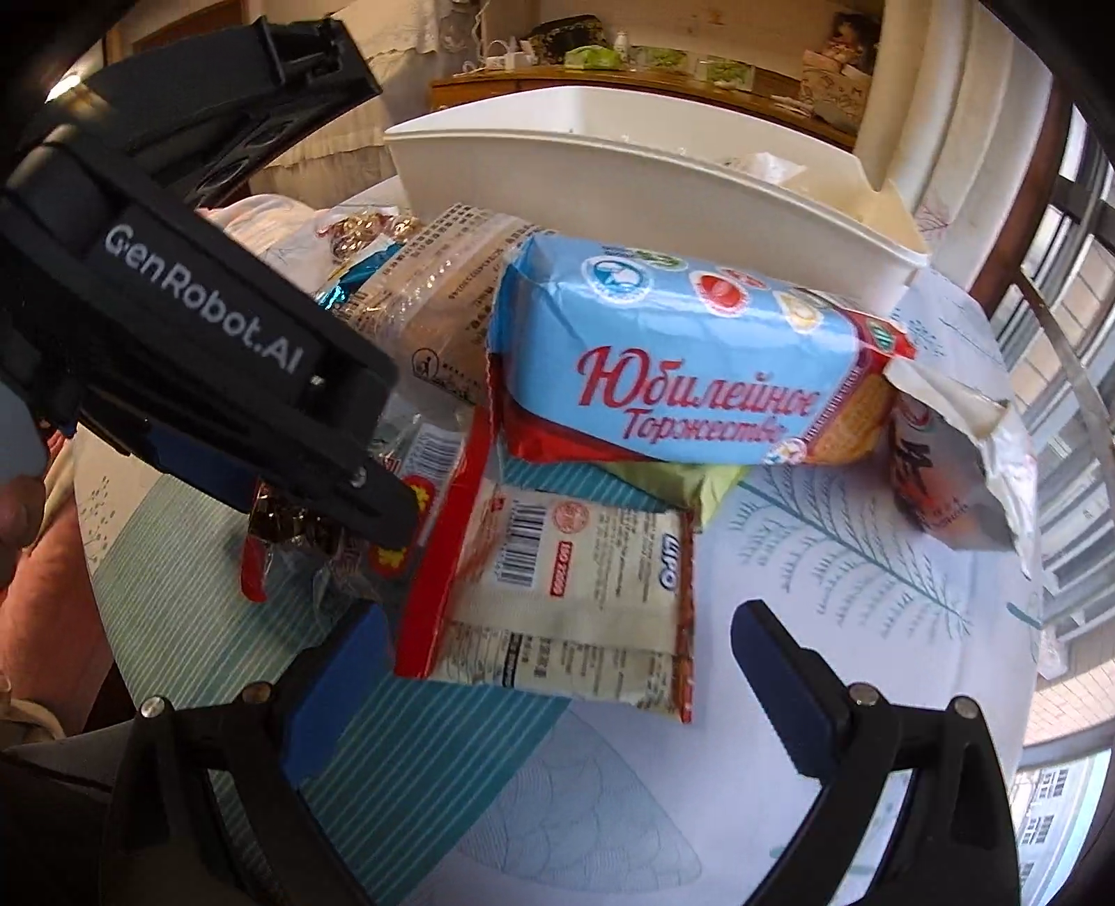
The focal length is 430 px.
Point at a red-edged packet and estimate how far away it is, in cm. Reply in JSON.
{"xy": [558, 593], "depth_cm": 11.8}
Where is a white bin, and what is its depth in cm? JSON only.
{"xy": [628, 189], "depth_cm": 15.7}
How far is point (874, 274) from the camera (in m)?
0.119
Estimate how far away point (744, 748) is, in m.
0.105
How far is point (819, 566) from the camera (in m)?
0.136
